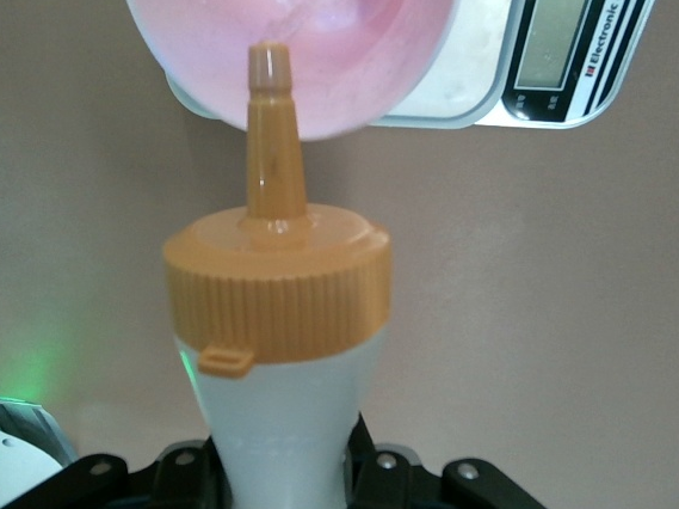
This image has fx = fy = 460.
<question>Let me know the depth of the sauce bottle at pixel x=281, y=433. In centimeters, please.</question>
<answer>9.9 cm</answer>
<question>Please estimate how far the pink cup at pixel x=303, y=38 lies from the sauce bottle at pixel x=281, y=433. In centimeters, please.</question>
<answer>13.7 cm</answer>
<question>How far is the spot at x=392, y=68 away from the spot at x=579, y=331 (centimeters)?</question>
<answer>26.7 cm</answer>
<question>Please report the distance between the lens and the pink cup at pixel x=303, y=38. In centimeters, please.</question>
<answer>16.9 cm</answer>
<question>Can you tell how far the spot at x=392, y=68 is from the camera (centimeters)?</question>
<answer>12.4 cm</answer>
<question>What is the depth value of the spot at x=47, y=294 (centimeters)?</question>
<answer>34.7 cm</answer>
